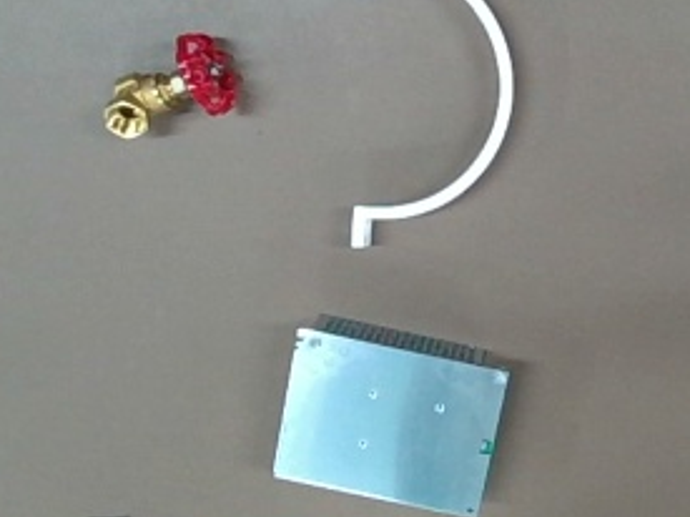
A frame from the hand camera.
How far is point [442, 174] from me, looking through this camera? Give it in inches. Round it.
The depth is 24 in.
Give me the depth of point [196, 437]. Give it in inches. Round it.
Estimated at 26 in.
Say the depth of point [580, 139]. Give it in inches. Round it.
The camera is 23 in from point [580, 139].
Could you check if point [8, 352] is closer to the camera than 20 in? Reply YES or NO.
NO
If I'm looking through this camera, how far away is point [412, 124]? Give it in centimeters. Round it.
That's 60 cm.
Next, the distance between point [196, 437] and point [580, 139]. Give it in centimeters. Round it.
Around 32 cm.
